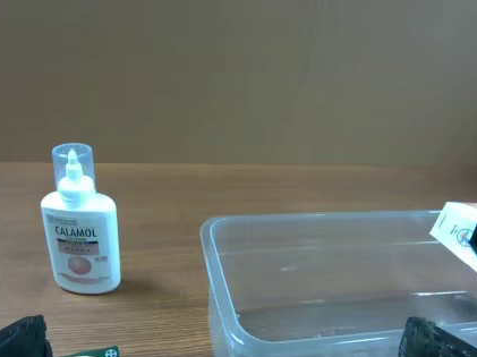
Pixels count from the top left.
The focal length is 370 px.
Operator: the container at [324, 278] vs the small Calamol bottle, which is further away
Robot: The container
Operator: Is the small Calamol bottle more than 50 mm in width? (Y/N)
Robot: Y
